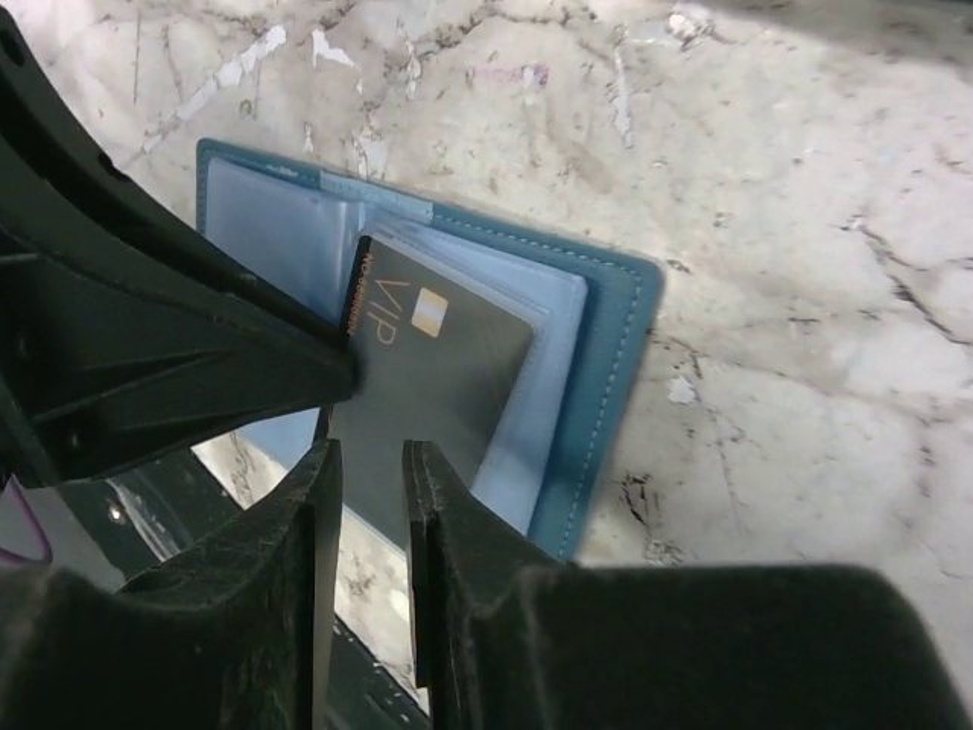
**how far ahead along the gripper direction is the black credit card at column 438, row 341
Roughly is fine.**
Approx. 4 centimetres.

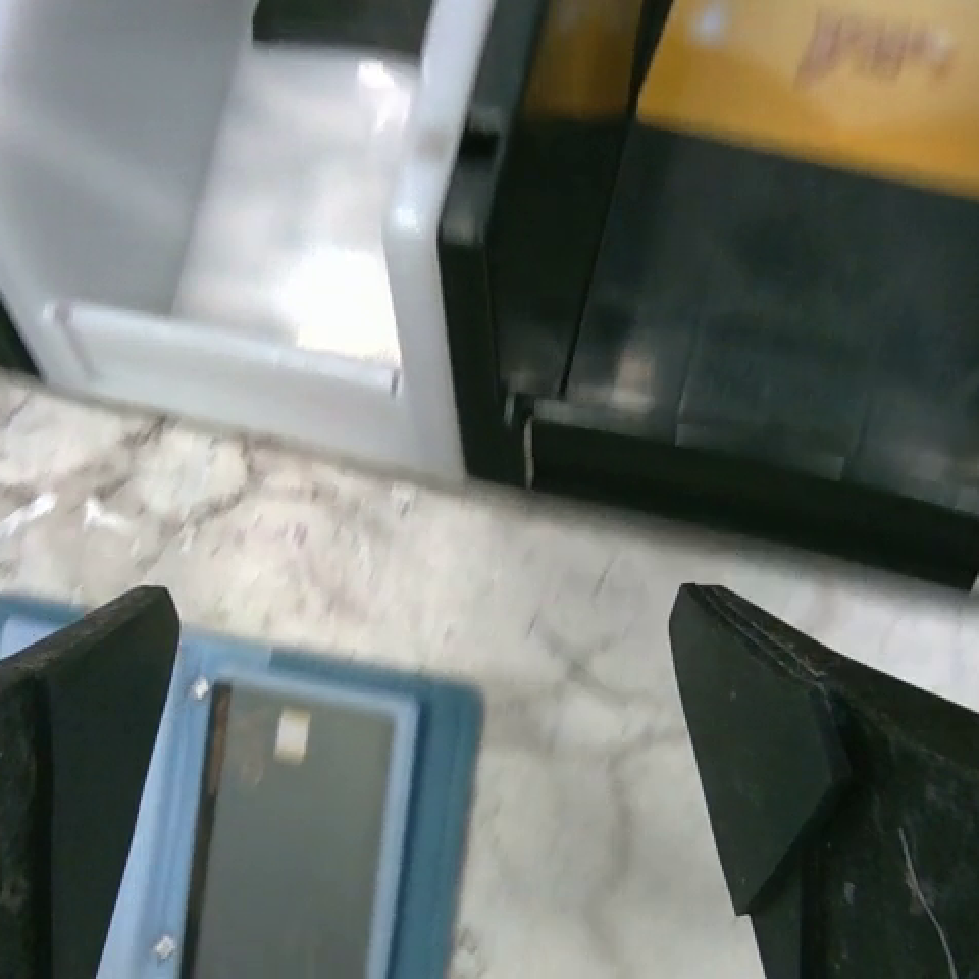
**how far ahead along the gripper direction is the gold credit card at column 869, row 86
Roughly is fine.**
Approx. 13 centimetres.

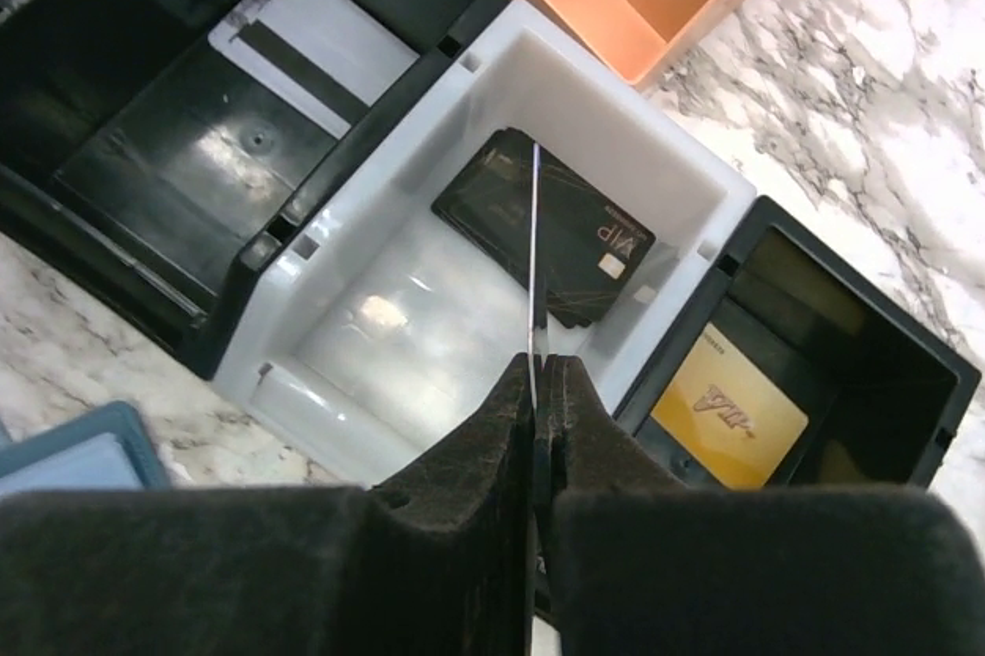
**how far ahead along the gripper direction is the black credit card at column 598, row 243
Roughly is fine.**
Approx. 14 centimetres.

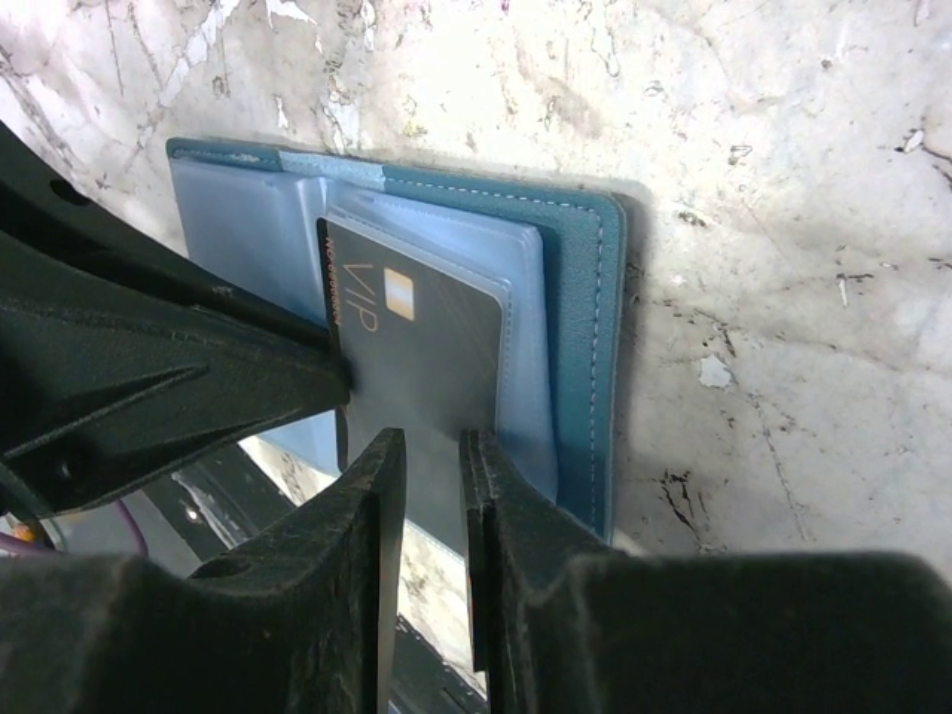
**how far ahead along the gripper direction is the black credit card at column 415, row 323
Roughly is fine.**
Approx. 2 centimetres.

